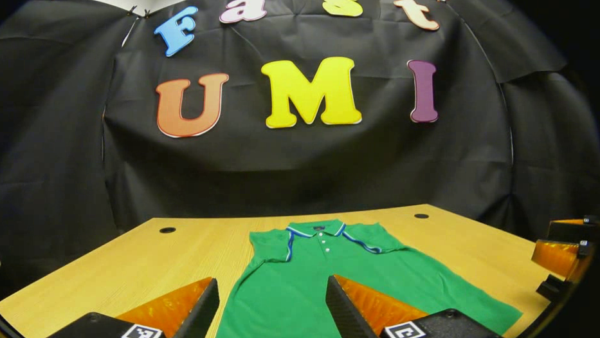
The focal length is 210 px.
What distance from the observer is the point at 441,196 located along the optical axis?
29.25 inches

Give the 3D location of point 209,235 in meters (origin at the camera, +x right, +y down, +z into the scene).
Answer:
(-0.257, 0.216, 0.522)

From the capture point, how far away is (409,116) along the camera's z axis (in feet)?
2.454

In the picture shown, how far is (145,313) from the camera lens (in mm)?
54

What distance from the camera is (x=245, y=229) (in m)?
0.580

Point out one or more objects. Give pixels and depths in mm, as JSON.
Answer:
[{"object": "shirt", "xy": [309, 307], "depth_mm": 250}, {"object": "table", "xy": [161, 255], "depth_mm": 368}]

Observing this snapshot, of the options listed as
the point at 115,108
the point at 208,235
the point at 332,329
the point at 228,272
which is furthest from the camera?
the point at 115,108

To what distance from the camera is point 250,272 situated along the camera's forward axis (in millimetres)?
344

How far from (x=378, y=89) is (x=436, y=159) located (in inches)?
16.14

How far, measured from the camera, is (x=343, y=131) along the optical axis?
2.448 ft

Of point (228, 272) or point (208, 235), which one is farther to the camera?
point (208, 235)

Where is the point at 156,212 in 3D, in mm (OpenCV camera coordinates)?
(-606, 204, 705)

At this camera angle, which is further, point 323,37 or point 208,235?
point 323,37

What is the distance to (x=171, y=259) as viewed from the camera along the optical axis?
36.0cm

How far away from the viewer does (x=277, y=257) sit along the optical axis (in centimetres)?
40.0

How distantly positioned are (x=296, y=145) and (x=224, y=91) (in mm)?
382

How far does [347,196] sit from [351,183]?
2.42 inches

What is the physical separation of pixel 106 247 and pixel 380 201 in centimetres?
97.4
